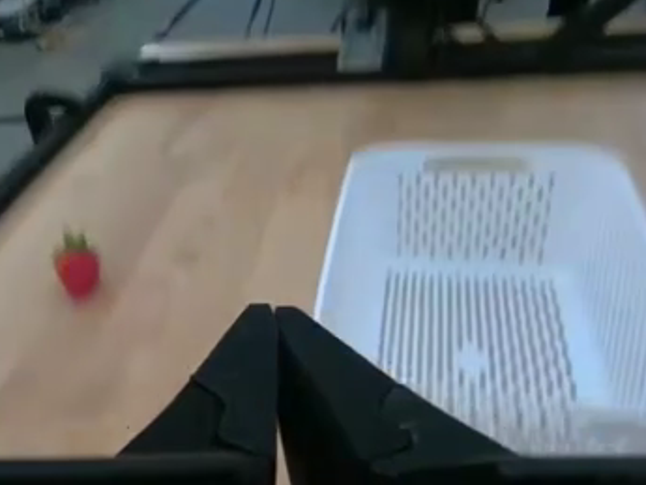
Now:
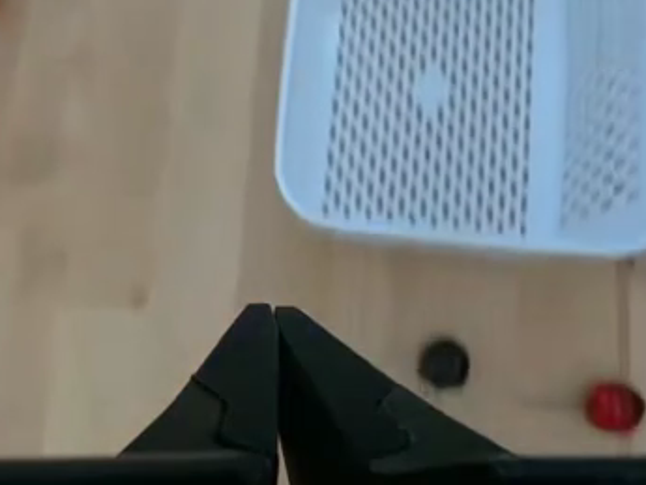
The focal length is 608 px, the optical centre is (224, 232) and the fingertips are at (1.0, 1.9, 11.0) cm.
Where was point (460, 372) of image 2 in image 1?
out of view
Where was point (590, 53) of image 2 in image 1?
[620, 339]
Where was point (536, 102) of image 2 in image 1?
[577, 376]
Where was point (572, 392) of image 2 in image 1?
out of view
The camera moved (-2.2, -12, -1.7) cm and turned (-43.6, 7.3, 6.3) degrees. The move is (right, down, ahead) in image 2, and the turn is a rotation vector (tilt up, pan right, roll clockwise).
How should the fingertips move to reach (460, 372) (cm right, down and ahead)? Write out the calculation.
Match in image 1: out of view, so can't triangulate
Estimated depth ~ 28.1 cm
Right of the camera = (x - centre x) * depth / focal length = (460 - 224) * 28.1 / 608 = 10.9 cm
Down from the camera = (y - centre y) * depth / focal length = (372 - 232) * 28.1 / 608 = 6.5 cm
Offset = (right, down, depth) - fingertips = (10.9, 6.5, 28.1) - (1.0, 1.9, 11.0) = (9.9, 4.6, 17.1) cm
If I closed now, would that point be between the fingertips? no
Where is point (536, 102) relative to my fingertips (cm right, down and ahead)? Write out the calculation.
Match in image 1: (577, 376)
Lens distortion: small
With the camera's turn undone = (577, 376) rotated by (43.6, -7.3, -6.3) degrees = (507, -158)
Shift in y = -158 - 102 = -260 px
Pixels from centre = -158 - 232 = -390 px
Depth = (focal length * move down - pixels from centre * move ahead) / shift = (608 * (-12) - (-390) * (-1.7)) / (-260) = (-7296 - 663) / (-260) = -7959 / (-260) = 30.6 cm
Right of the camera ~ 15.9 cm
Down from the camera ~ -6.6 cm
Offset = (right, down, depth) - fingertips = (15.9, -6.6, 30.6) - (1.0, 1.9, 11.0) = (14.9, -8.5, 19.6) cm
If I closed now, would that point be between the fingertips? no
